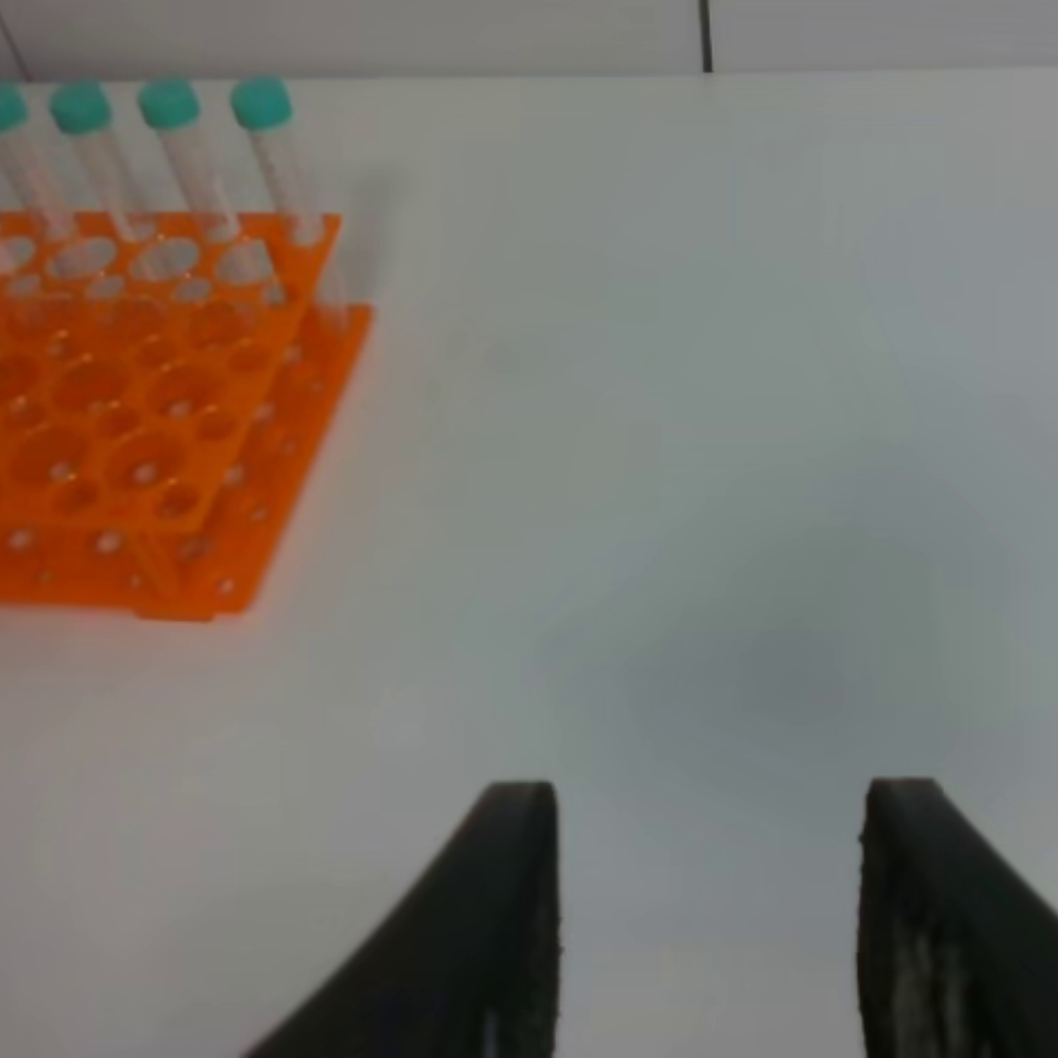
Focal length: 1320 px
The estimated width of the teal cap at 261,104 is 1.9 centimeters.
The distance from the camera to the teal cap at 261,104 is 47.2 centimeters.
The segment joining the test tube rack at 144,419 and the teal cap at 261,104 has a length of 11.9 centimeters.
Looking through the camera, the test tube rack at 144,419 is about 45.3 centimeters away.
